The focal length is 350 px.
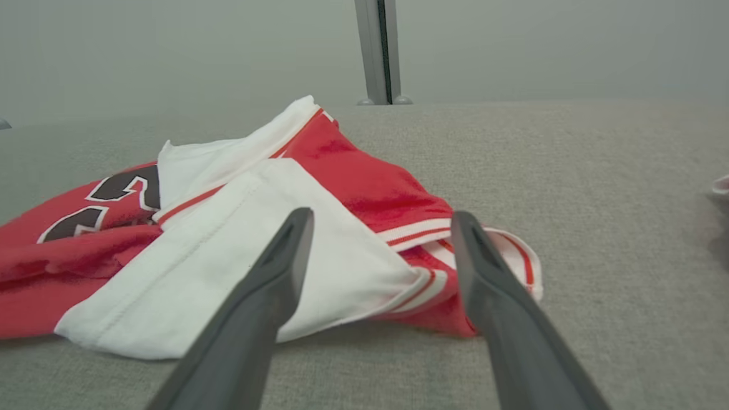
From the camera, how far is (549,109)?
0.33 metres

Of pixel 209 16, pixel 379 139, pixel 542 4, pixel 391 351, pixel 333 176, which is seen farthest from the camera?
pixel 209 16

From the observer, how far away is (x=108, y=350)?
167mm

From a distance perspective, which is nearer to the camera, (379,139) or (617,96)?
(379,139)

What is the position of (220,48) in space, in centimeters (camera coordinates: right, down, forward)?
(-26.7, -29.1, 66.1)

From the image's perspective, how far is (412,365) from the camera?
149 mm

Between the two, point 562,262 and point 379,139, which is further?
point 379,139

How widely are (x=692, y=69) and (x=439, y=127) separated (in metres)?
0.53

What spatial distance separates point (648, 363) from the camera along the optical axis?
0.14 m

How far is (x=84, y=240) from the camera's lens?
0.19 meters

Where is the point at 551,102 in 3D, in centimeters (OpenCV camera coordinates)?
(19.0, -10.4, 34.5)

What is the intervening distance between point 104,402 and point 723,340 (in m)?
0.27

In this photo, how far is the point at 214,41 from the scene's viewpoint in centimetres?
65.5

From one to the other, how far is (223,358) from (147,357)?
133 millimetres

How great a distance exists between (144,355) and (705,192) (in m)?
0.33

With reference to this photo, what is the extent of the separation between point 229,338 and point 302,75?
662 millimetres

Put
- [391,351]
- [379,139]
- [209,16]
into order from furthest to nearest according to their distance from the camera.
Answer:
[209,16], [379,139], [391,351]

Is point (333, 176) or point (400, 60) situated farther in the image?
point (400, 60)

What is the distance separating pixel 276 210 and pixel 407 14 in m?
0.52

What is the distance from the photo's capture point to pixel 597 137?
0.27 metres

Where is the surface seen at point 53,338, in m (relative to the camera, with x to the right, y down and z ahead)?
(-0.161, 0.069, 0.185)

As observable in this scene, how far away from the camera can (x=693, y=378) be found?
0.427 feet

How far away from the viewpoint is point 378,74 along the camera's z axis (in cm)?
64.5
